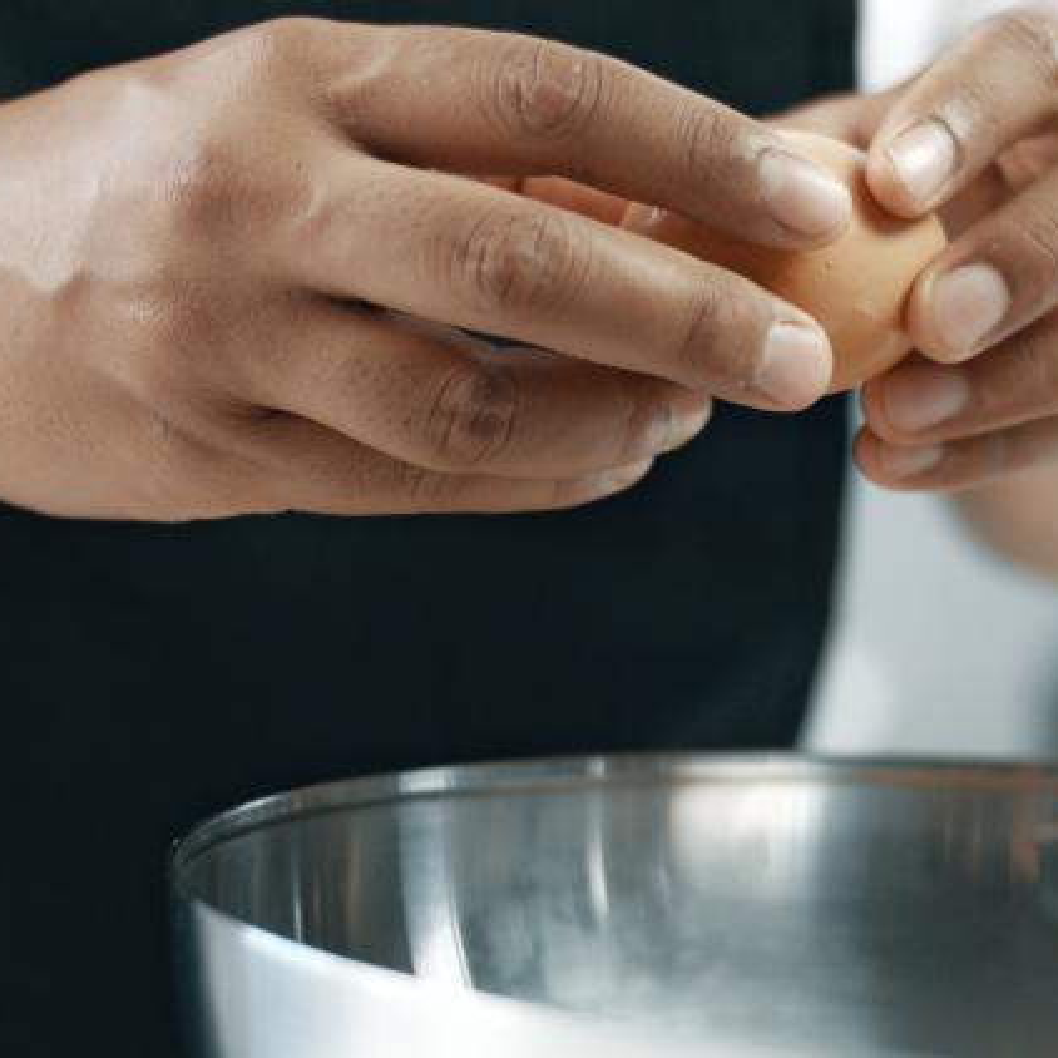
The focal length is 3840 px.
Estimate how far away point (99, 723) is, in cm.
90.1
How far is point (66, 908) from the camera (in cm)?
89.4
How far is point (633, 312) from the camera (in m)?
0.61
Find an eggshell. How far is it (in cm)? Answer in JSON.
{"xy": [831, 269], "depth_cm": 67.8}
